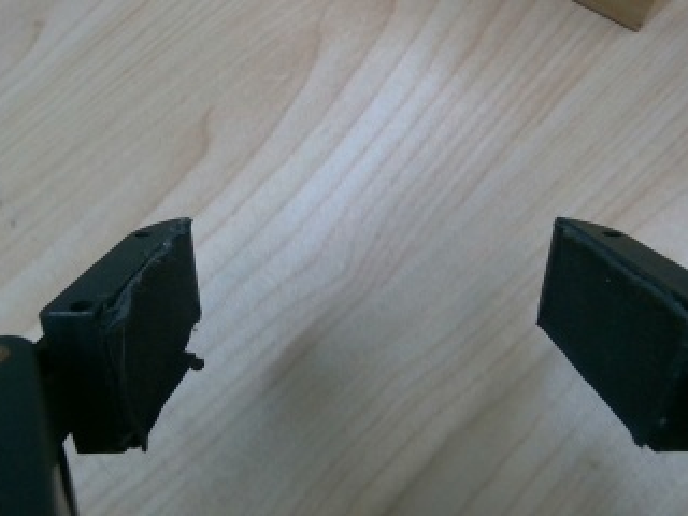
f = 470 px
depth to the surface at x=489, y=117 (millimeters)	139
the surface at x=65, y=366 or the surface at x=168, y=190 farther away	surface at x=168, y=190
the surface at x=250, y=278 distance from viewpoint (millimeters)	131
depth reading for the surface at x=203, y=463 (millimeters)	114
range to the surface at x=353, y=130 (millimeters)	144
